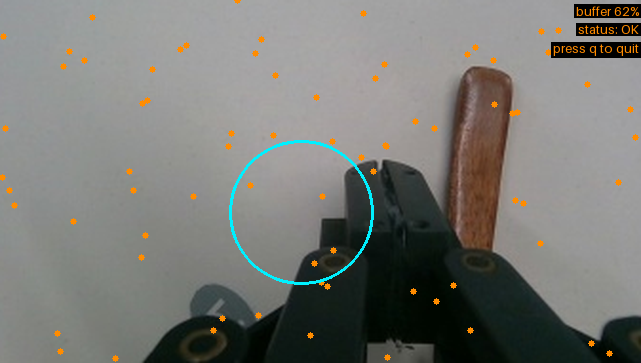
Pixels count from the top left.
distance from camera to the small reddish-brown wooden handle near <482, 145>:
126 mm
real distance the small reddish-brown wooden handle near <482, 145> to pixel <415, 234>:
64 mm
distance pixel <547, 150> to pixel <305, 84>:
82 mm
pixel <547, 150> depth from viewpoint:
125 mm
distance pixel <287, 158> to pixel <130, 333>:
70 mm
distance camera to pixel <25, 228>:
142 mm
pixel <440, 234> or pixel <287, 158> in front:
pixel <440, 234>
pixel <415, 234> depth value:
76 mm
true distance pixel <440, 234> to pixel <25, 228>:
136 mm
